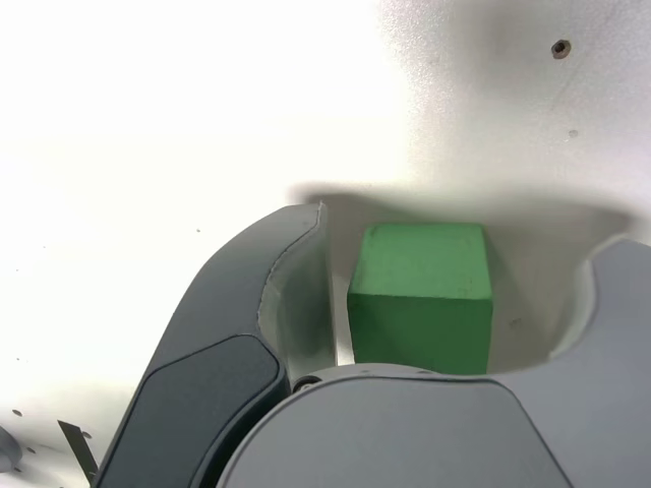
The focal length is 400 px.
Along the camera's viewing axis, the green cube at pixel (422, 295) is 107 mm out.
The point at (532, 273) and the green cube at pixel (422, 295) are 58 mm apart.
In camera coordinates, the point at (558, 153) has a depth of 116 mm.
The depth of the point at (343, 313) is 171 mm.
The 3D distance between the point at (32, 366) and the point at (558, 153) comes to 332 mm.
